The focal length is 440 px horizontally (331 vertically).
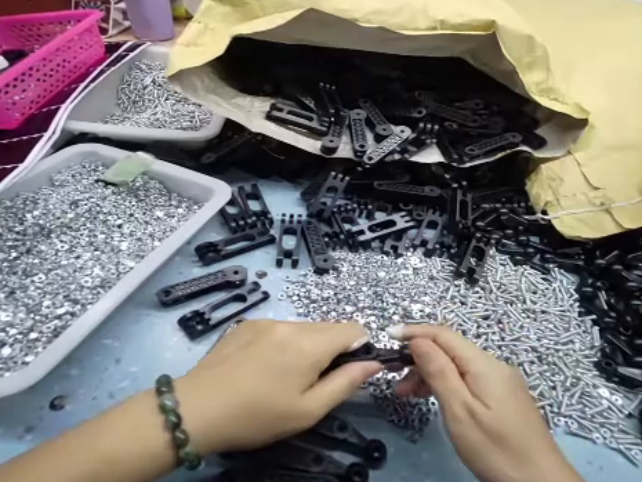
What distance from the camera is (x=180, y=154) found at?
1.545ft

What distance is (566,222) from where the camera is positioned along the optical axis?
44.0 centimetres

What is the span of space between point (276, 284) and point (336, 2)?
38.1 centimetres

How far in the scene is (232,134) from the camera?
1.587ft

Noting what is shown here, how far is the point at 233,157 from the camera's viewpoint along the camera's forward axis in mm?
493

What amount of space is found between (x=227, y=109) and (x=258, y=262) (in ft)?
0.654

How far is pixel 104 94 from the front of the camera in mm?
549

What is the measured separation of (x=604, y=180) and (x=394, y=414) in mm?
361

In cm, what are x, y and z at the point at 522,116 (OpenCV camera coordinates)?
(25.3, -20.4, 50.0)

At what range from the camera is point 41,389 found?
13.99 inches

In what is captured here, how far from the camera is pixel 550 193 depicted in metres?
0.455

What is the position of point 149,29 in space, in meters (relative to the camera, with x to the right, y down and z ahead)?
(-0.295, -0.476, 0.676)

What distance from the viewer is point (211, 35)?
1.258 feet

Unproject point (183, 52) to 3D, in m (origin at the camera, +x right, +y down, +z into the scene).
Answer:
(-0.126, -0.225, 0.364)

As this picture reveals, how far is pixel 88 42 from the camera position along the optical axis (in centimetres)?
50.3

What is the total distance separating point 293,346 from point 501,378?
0.122 meters

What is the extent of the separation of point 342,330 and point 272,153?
0.291 m
